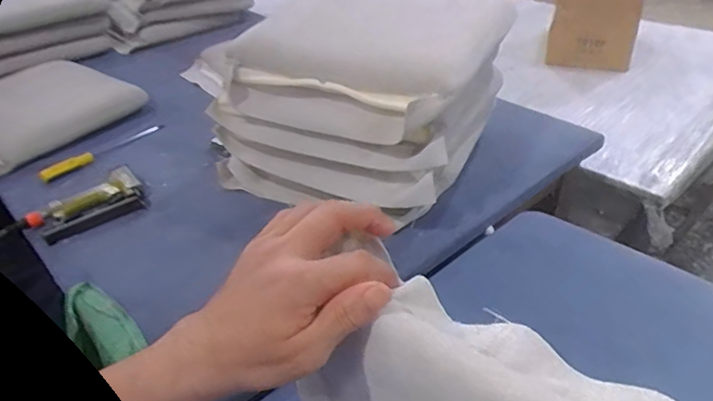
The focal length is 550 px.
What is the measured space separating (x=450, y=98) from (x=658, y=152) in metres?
0.867

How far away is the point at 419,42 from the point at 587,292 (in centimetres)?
57.0

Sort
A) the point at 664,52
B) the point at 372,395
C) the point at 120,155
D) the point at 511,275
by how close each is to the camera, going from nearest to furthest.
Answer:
1. the point at 372,395
2. the point at 511,275
3. the point at 120,155
4. the point at 664,52

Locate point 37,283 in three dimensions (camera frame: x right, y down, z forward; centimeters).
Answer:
(-78.3, 20.5, 134.5)

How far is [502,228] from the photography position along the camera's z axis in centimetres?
104.1

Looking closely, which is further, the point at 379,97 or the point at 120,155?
the point at 120,155

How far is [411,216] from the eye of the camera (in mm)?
962

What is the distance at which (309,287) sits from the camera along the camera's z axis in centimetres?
33.7

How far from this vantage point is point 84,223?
100.9 centimetres

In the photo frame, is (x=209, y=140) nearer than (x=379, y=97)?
No

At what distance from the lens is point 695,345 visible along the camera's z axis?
2.862 feet

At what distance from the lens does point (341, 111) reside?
916 millimetres

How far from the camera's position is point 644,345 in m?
0.901

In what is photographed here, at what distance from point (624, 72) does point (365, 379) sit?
1.765 meters

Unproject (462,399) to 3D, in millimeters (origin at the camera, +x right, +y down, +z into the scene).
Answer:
(59, 111, 305)

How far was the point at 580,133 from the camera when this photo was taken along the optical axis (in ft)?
4.044

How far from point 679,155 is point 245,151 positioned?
1.096 meters

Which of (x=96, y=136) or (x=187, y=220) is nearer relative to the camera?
(x=187, y=220)

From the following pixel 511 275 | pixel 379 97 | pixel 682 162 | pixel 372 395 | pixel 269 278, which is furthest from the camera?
pixel 682 162

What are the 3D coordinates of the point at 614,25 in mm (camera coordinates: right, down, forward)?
(849, -576, 1802)

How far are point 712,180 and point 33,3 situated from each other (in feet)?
8.072

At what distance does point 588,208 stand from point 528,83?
2.241 feet

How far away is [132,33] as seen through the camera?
1.798 meters
